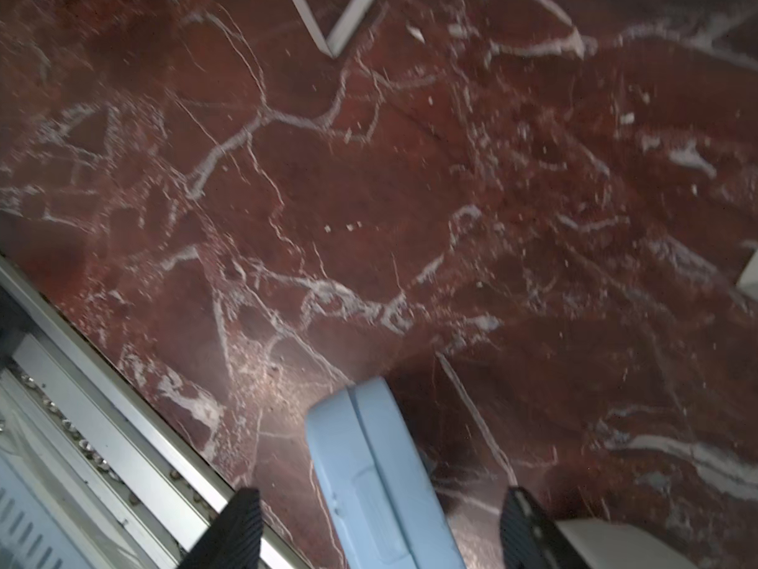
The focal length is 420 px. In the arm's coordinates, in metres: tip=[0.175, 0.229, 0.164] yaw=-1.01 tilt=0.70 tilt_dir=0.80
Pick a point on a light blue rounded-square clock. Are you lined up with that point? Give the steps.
Light blue rounded-square clock: at (386, 510)
Going straight down, the gripper lands at: (416, 451)
Gap right in the image ≈ -0.011 m
Gap up in the image ≈ -0.019 m
Image right, in the arm's axes = (cos(yaw), sin(yaw)) = (cos(-1.01), sin(-1.01)) = (0.532, -0.847)
Image up, in the arm's axes = (-sin(yaw), cos(yaw)) = (0.847, 0.532)
Move = gap right × image right + gap up × image up = -0.011 × (0.532, -0.847) + (-0.019) × (0.847, 0.532) = (-0.022, -0.001) m
Goal = tip + move = (0.175, 0.229) + (-0.022, -0.001) = (0.153, 0.228) m
Distance to move = √((-0.022)² + (-0.001)²) = 0.022 m
Lined up (within 0.02 m)? 0.022 ≥ 0.02, so no
